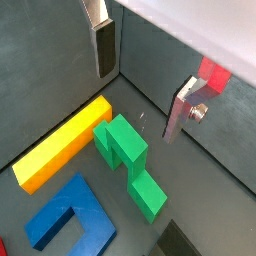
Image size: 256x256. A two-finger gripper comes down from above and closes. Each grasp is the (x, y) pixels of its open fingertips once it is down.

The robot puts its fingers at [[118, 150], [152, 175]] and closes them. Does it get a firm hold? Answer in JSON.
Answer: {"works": false, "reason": "finger_hits_object"}

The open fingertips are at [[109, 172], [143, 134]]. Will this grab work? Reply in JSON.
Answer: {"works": true}

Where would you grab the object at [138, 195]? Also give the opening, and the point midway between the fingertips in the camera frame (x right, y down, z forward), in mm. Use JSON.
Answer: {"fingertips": [[106, 165], [142, 136]], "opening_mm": 71, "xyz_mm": [1, 25, 252]}

